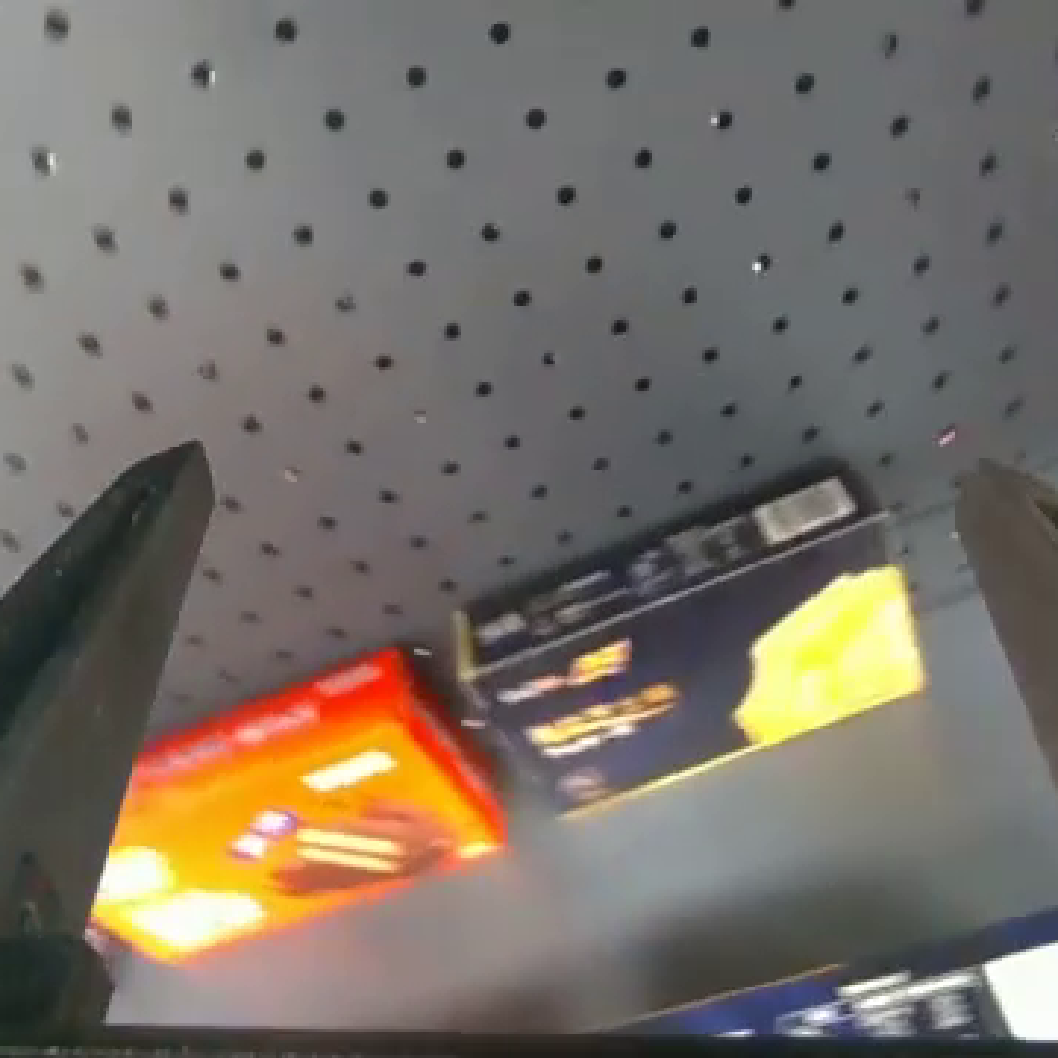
Input: depth from camera for the orange box @ x=304, y=803
Measure in mm. Reply in plain English.
Output: The distance from the camera to the orange box @ x=304, y=803 is 384 millimetres.
Input: How long is the dark blue cracker box @ x=706, y=642 at its longest point (mm)? Reply in plain English.
Output: Tip to tip, the dark blue cracker box @ x=706, y=642 measures about 163 millimetres.
Input: Find the distance between the dark blue cracker box @ x=706, y=642 and the camera. Measure in mm. Reply in plain English.
Output: The distance between the lens and the dark blue cracker box @ x=706, y=642 is 353 millimetres.
Input: Work out how far the orange box @ x=304, y=803 is from the dark blue cracker box @ x=706, y=642. Measure in mm. Reply in plain English.
Output: The dark blue cracker box @ x=706, y=642 lies at a distance from the orange box @ x=304, y=803 of about 172 millimetres.
